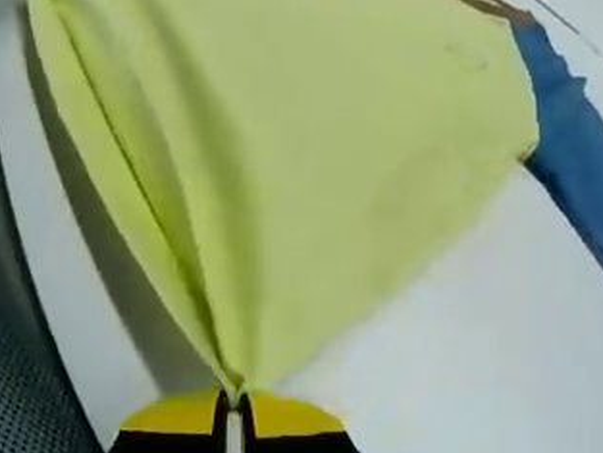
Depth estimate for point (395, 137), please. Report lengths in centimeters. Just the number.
21.7

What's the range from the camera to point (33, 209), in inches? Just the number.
6.6

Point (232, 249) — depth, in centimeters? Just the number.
16.6

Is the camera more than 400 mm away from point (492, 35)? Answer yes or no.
no

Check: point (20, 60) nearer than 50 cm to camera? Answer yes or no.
yes

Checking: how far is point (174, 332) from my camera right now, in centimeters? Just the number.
15.2

